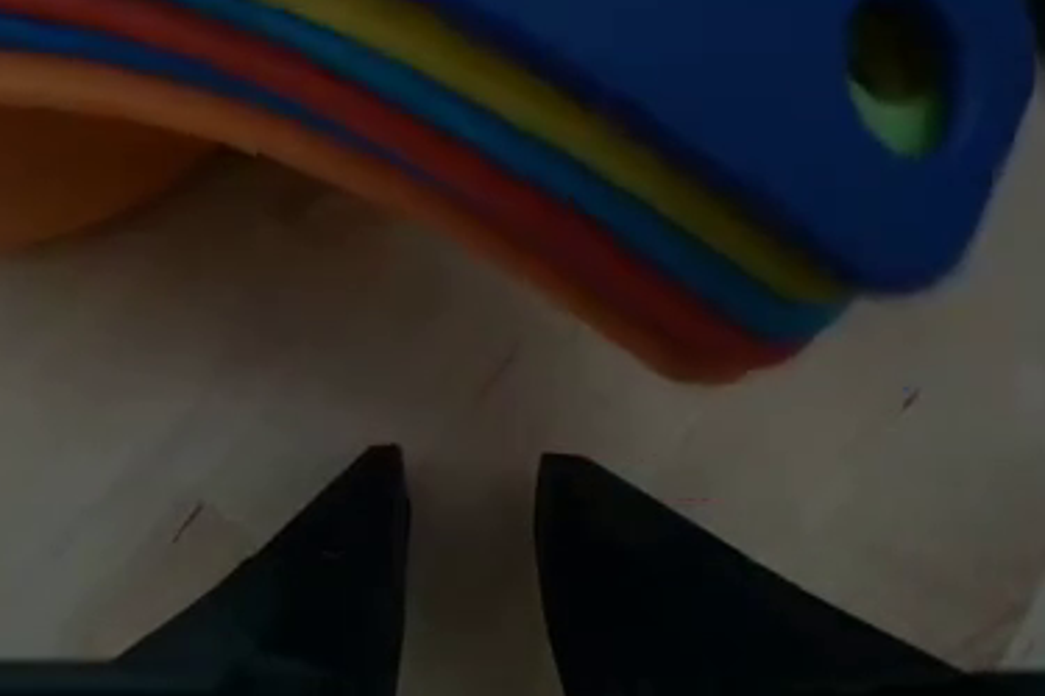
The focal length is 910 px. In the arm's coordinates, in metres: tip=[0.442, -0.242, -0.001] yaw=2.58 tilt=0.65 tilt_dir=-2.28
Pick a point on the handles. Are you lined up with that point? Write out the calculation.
Handles: at (723, 162)
Where the gripper would land if it went straight down: (480, 495)
Offset right in the picture ≈ 0.004 m
Offset up in the picture ≈ 0.013 m
Picture right, in the arm's axes = (cos(yaw), sin(yaw)) = (cos(2.58), sin(2.58)) = (-0.846, 0.533)
Picture up, in the arm's axes = (-sin(yaw), cos(yaw)) = (-0.533, -0.846)
Move = offset right × picture right + offset up × picture up = 0.004 × (-0.846, 0.533) + 0.013 × (-0.533, -0.846) = (-0.010, -0.009) m
Goal = tip + move = (0.442, -0.242) + (-0.010, -0.009) = (0.432, -0.251) m
Distance to move = √((-0.010)² + (-0.009)²) = 0.013 m
Lined up (within 0.02 m)? 0.013 < 0.02, so yes
